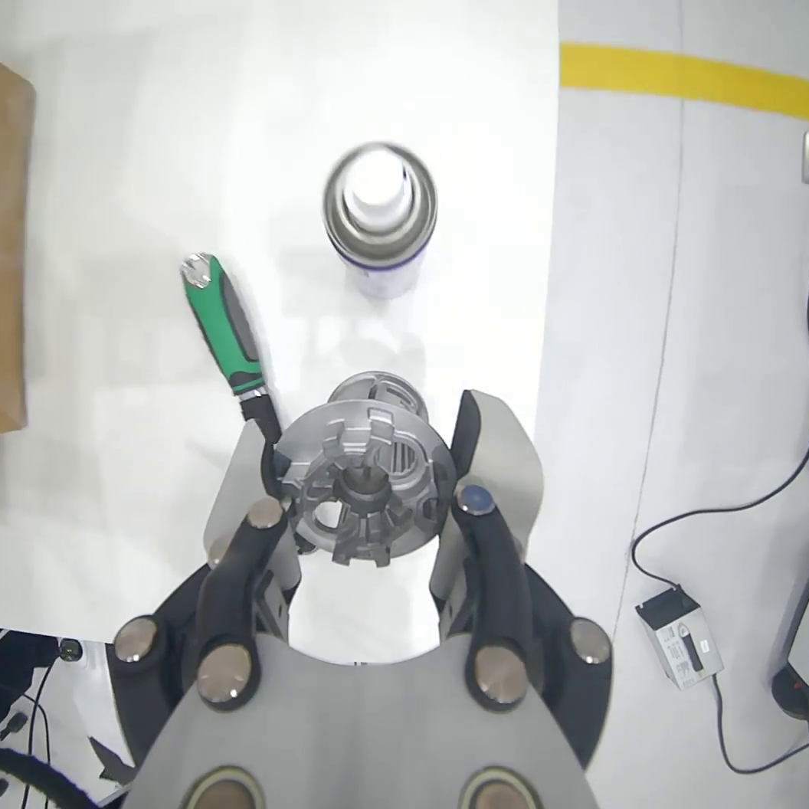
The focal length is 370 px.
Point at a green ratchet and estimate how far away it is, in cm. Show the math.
Location: (221, 329)
Opposite edges: (214, 357), (254, 340)
Size in the image = sqrt((254 - 214)**2 + (357 - 340)**2) = 43 px
Real size ~ 2.6 cm
Depth = focal length * real size / size in the image = 370 * 2.6 / 43 = 22.4 cm
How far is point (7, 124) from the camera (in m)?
0.21
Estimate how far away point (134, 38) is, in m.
0.22
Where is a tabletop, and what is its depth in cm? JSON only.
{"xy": [129, 116], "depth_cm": 22.7}
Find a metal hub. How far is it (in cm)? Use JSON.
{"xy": [357, 490], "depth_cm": 11.2}
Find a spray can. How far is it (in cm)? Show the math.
Location: (379, 224)
Opposite edges: (324, 220), (435, 220)
Size in the image = 435 - 324 = 111 px
Real size ~ 4.3 cm
Depth = focal length * real size / size in the image = 370 * 4.3 / 111 = 14.3 cm
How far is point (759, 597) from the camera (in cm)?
89.9
